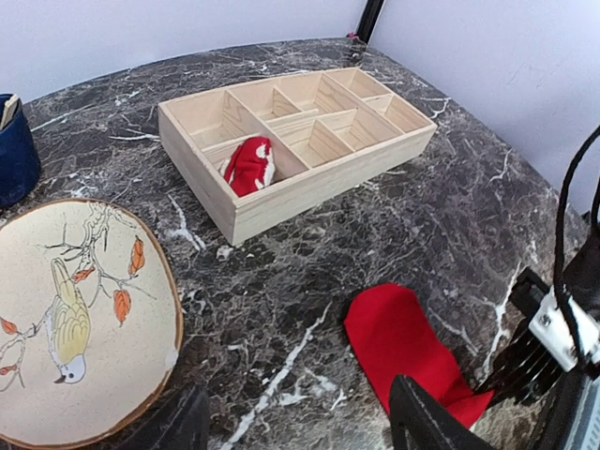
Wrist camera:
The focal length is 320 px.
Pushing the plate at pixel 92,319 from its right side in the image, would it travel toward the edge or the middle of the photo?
the edge
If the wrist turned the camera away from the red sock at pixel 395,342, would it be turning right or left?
left
